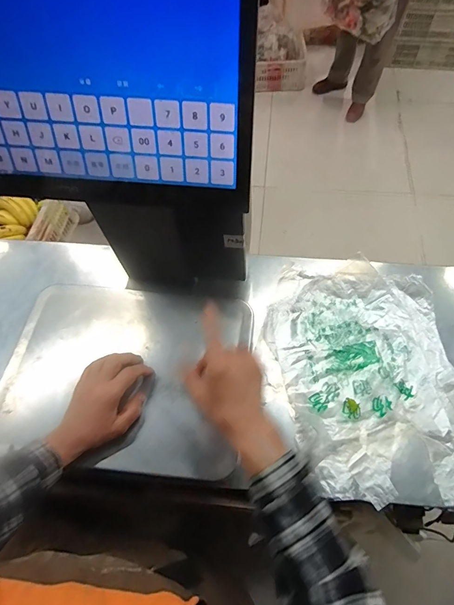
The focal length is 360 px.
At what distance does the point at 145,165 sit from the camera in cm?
35.7

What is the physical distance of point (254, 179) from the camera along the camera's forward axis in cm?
225.3

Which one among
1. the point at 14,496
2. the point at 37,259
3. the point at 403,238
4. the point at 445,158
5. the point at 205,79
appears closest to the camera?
the point at 205,79

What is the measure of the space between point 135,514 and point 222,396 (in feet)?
2.314

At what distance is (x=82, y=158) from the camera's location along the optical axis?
1.187 ft

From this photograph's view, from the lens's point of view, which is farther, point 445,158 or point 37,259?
point 445,158

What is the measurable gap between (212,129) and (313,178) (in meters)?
2.307

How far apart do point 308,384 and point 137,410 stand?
0.289 m

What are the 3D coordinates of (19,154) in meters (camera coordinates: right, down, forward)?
(-0.200, -0.143, 0.370)

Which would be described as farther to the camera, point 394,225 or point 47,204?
point 394,225

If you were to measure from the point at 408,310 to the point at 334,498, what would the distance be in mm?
376

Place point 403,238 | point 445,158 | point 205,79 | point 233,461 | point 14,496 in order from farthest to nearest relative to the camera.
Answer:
point 445,158 → point 403,238 → point 233,461 → point 14,496 → point 205,79

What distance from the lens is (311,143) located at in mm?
2534

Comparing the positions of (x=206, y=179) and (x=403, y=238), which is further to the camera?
(x=403, y=238)

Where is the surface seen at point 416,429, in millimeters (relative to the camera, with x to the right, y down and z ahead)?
(319, 214, 573)

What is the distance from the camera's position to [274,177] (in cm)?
234.3

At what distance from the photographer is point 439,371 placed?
0.621m

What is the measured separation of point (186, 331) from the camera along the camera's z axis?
0.613m

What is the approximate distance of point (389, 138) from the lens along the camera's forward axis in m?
2.465

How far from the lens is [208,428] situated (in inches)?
20.78

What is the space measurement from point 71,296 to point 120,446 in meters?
0.288

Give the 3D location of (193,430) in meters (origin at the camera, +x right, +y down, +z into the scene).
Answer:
(-0.049, 0.191, 0.531)

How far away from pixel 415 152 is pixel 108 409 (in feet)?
8.732
